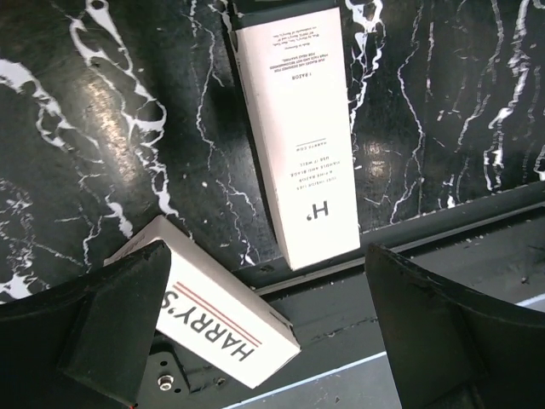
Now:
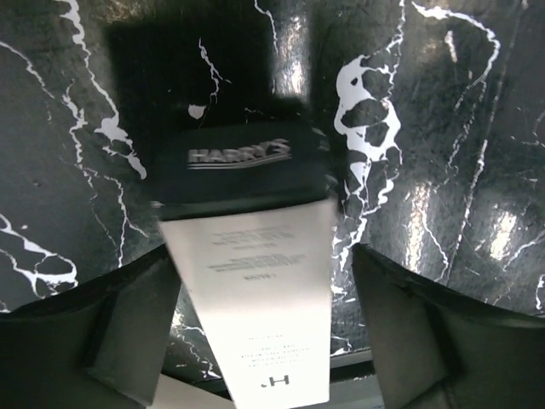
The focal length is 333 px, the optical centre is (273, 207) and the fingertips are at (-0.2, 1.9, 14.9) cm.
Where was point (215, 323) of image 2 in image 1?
[275, 128]
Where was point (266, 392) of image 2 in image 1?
[311, 228]
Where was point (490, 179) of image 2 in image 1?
[438, 54]
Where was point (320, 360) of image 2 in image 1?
[347, 181]
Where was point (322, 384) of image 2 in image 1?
[348, 219]
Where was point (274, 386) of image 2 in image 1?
[317, 218]
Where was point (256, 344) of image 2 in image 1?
[301, 157]
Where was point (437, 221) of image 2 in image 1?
[410, 88]
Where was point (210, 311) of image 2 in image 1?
[271, 115]
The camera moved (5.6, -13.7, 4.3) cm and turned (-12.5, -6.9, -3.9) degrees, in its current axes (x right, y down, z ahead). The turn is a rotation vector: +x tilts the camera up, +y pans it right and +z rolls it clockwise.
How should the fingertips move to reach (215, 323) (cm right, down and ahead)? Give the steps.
In image 1: (275, 128)
Lens distortion: small
Corrected for the turn = (275, 128) rotated by (12.5, 6.9, 3.9) degrees = (326, 46)
Parallax in y = 46 - 323 = -277 px
Pixels from centre = 46 - 207 = -161 px
Depth = (focal length * move down - pixels from centre * move ahead) / parallax = (333 * (-13.7) - (-161) * 4.3) / (-277) = (-4562.1 - (-692.3)) / (-277) = -3869.8 / (-277) = 14.0 cm
Right of the camera = (x - centre x) * depth / focal length = (215 - 273) * 14.0 / 333 = -2.4 cm
Down from the camera = (y - centre y) * depth / focal length = (323 - 207) * 14.0 / 333 = 4.9 cm
Offset = (right, down, depth) - fingertips = (-2.4, 4.9, 14.0) - (-0.2, 1.9, 14.9) = (-2.2, 3.0, -0.9) cm
Would the fingertips close on that exact spot? maybe
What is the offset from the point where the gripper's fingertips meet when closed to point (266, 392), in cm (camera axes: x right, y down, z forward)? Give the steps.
In image 1: (311, 228)
Lens distortion: small
Corrected for the turn = (311, 228) rotated by (12.5, 6.9, 3.9) degrees = (354, 159)
Parallax in y = 159 - 392 = -233 px
Pixels from centre = 159 - 207 = -48 px
Depth = (focal length * move down - pixels from centre * move ahead) / parallax = (333 * (-13.7) - (-48) * 4.3) / (-233) = (-4562.1 - (-206.4)) / (-233) = -4355.7 / (-233) = 18.7 cm
Right of the camera = (x - centre x) * depth / focal length = (266 - 273) * 18.7 / 333 = -0.4 cm
Down from the camera = (y - centre y) * depth / focal length = (392 - 207) * 18.7 / 333 = 10.4 cm
Offset = (right, down, depth) - fingertips = (-0.4, 10.4, 18.7) - (-0.2, 1.9, 14.9) = (-0.2, 8.5, 3.8) cm
Would the fingertips close on that exact spot? no
